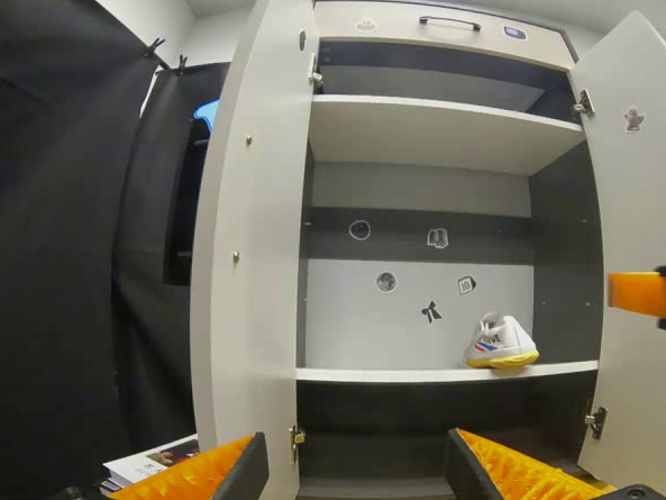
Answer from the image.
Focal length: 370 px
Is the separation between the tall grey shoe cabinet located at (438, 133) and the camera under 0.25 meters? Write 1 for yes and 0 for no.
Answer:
0
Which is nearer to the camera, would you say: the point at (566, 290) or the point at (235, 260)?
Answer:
The point at (235, 260).
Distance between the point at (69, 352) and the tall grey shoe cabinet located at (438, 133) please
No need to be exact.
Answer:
~0.96 meters.
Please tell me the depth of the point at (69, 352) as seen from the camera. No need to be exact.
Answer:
~0.66 meters.
